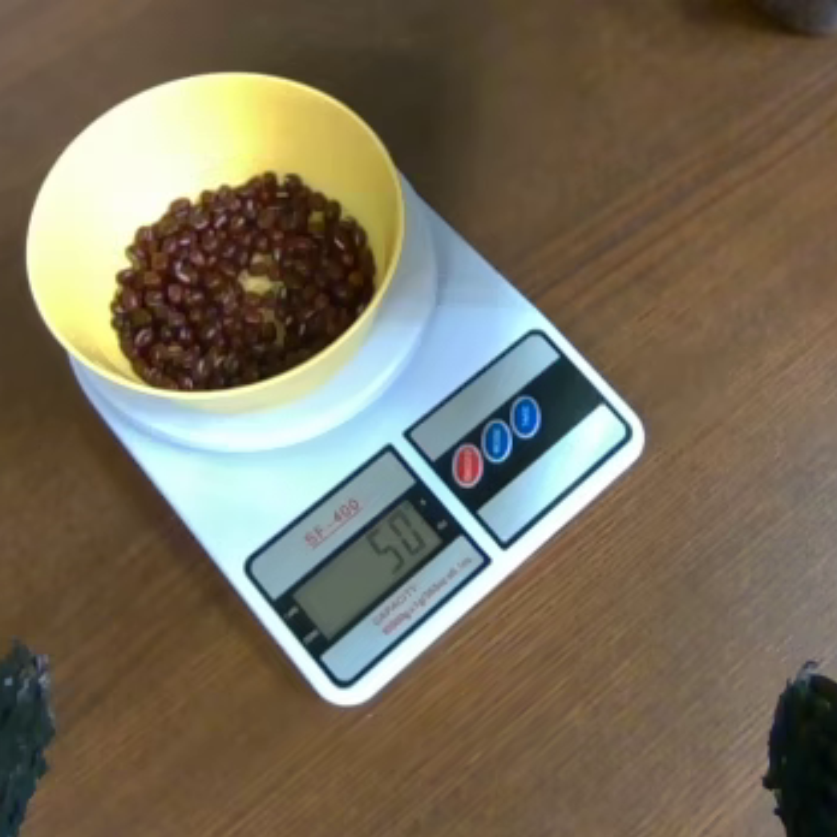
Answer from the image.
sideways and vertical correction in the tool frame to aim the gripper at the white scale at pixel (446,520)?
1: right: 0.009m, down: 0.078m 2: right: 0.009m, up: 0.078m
1: right: 0.009m, down: 0.078m

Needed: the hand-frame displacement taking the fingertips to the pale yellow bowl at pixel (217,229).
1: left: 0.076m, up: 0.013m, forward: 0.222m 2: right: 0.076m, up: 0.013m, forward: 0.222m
1: left: 0.076m, up: 0.013m, forward: 0.222m

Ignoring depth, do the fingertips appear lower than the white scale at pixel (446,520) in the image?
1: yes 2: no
1: yes

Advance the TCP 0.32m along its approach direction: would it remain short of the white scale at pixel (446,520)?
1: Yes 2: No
2: No

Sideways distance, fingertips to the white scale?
right: 0.009m

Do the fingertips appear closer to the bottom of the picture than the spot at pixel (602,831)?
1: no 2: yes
1: no

